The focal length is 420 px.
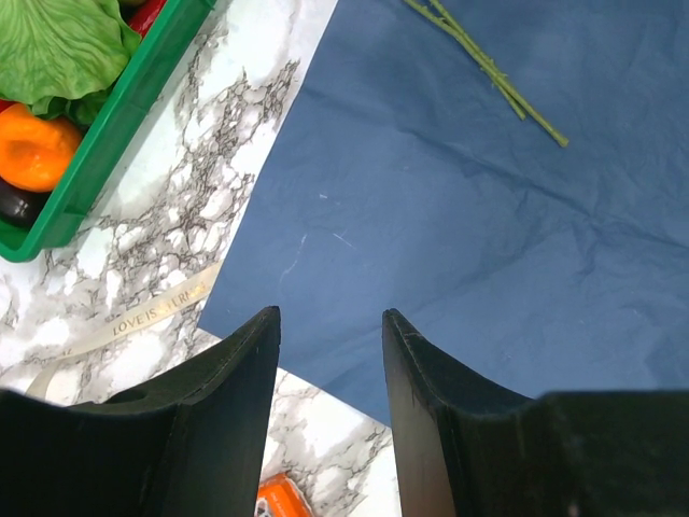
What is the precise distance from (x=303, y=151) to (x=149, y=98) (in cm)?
16.7

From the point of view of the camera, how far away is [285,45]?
422 mm

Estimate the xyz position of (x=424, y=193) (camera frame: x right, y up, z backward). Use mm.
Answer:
(75, 69, -410)

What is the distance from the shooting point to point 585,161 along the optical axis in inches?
15.46

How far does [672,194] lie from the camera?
0.38 meters

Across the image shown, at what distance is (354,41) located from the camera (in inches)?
16.32

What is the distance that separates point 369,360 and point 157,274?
23.9cm

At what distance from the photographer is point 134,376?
1.470 ft

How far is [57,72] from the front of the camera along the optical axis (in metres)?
0.34

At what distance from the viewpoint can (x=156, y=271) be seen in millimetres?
442

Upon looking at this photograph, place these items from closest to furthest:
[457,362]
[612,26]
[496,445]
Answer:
[496,445]
[457,362]
[612,26]

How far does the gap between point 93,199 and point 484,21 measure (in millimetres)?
437

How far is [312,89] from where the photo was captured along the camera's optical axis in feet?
1.38

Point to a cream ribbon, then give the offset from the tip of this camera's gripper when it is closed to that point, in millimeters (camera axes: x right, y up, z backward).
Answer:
[140, 318], offset (-213, -39, -296)

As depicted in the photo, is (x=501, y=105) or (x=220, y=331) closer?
(x=501, y=105)

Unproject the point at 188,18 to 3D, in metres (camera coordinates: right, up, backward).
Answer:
(-0.154, 0.239, -0.406)

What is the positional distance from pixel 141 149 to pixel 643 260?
19.97 inches

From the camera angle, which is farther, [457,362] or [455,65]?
[455,65]
